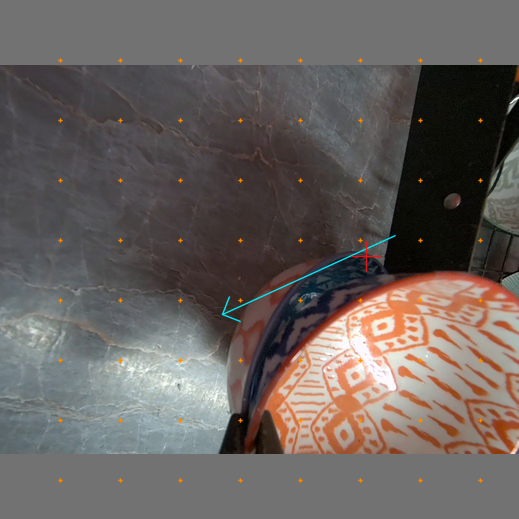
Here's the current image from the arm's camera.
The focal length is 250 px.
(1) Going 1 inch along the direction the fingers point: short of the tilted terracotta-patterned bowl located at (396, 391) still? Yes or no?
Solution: Yes
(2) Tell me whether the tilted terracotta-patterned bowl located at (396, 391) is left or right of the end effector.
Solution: Right
